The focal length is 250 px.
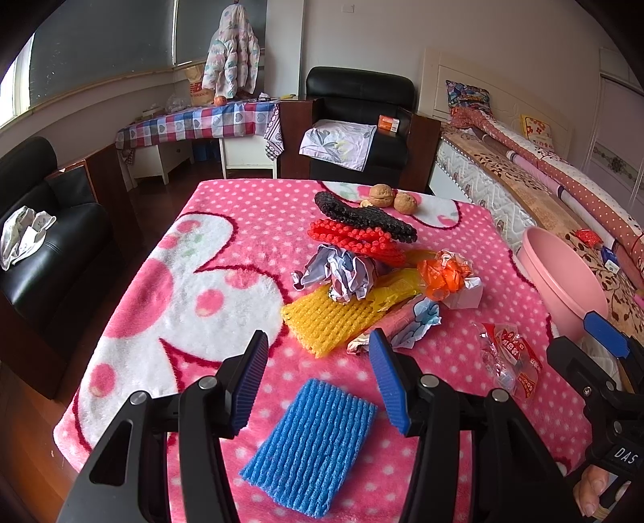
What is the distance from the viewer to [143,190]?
1.490 metres

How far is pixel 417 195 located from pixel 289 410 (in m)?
0.372

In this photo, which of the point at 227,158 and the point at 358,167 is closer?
the point at 358,167

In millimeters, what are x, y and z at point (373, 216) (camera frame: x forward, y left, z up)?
(208, -46, 49)

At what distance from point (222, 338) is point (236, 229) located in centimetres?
15.6

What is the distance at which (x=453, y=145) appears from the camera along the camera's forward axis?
40.14 inches

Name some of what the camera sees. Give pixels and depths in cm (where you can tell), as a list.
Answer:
- blue foam net [312,439]
- pink-and-blue printed wrapper [407,324]: 18.4 cm
- red foam net [358,241]
- orange plastic bag [445,273]: 19.8 cm
- black foam net [362,217]
- yellow foam net [330,322]

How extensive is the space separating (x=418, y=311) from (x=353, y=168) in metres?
1.267

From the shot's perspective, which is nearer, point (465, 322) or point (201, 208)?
point (465, 322)

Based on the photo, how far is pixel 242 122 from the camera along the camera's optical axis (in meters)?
1.210

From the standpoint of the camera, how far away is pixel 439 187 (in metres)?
1.246

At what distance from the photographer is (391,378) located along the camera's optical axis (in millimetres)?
82

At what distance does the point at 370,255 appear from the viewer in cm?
16.6

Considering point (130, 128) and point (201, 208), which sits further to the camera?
point (130, 128)

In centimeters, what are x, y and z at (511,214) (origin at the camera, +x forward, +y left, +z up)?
(63.7, -64.5, 19.9)

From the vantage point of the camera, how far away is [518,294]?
245 millimetres

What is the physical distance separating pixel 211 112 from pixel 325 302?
151.9 centimetres

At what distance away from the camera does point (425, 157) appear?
4.075 ft
